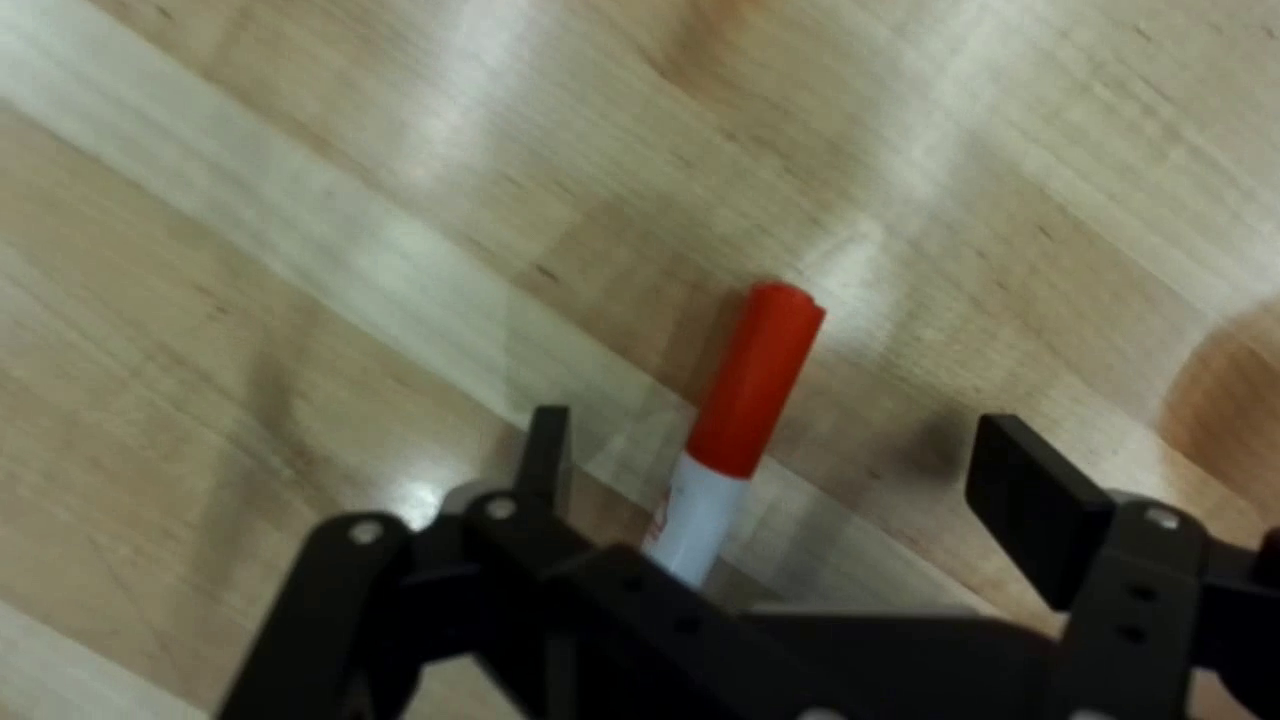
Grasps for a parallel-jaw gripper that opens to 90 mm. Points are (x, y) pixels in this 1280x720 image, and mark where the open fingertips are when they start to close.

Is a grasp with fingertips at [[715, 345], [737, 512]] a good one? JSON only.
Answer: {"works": false, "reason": "too_narrow"}

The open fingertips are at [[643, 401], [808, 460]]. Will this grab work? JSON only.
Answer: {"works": true}

